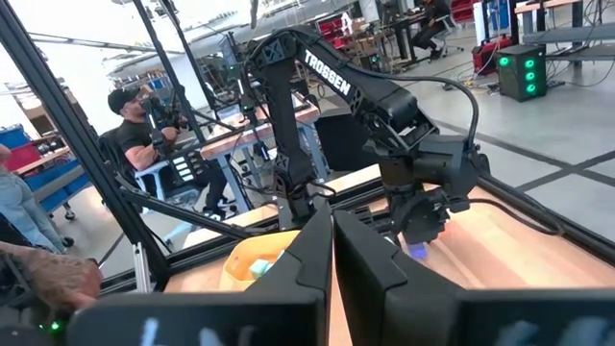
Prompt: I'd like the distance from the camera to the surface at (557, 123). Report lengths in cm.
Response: 246.5 centimetres

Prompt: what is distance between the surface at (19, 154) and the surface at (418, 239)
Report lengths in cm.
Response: 400.5 centimetres

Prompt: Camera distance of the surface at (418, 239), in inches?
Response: 17.6 inches

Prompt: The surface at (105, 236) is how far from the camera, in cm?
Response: 330.4 centimetres

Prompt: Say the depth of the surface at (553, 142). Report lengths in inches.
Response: 87.7 inches

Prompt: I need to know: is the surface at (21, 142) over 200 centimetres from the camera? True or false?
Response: True

